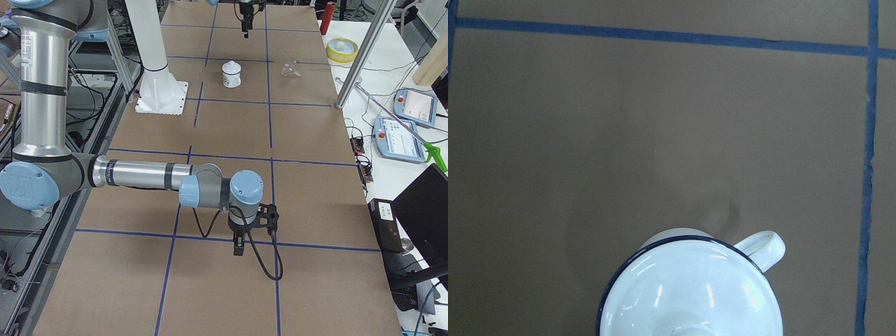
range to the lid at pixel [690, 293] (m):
0.183
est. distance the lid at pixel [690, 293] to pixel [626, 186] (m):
0.179
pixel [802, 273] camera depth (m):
0.344
